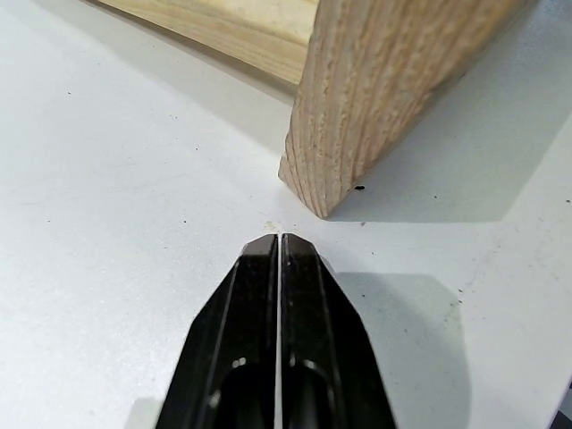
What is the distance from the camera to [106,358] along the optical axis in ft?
0.32

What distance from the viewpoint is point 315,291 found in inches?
2.62

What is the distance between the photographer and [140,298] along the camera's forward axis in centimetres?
10.4

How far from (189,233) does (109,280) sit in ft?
0.12

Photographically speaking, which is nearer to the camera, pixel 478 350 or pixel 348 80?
pixel 348 80

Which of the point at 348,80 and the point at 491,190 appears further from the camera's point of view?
the point at 491,190

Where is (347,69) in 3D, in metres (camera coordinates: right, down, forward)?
(0.015, -0.038, 0.066)

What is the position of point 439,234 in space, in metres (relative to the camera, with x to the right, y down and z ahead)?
(0.062, 0.003, 0.108)

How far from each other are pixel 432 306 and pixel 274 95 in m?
0.13

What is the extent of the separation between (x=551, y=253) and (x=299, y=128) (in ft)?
0.35

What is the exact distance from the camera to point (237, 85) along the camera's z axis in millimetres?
153

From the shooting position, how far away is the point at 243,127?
0.14 metres

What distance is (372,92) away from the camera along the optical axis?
6.5cm

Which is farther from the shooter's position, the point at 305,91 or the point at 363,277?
the point at 363,277

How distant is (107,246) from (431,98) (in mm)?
126

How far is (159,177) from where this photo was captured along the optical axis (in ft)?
0.42

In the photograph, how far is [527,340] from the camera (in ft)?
0.30

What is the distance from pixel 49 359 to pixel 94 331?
0.056ft

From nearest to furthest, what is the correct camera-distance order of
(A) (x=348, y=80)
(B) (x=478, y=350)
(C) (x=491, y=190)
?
(A) (x=348, y=80) < (B) (x=478, y=350) < (C) (x=491, y=190)

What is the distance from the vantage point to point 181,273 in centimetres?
10.5

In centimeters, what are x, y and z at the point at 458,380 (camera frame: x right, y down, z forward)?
(5.6, 4.9, 8.8)

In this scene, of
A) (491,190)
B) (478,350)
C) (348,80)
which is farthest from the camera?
(491,190)

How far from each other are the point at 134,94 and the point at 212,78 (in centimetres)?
4.5
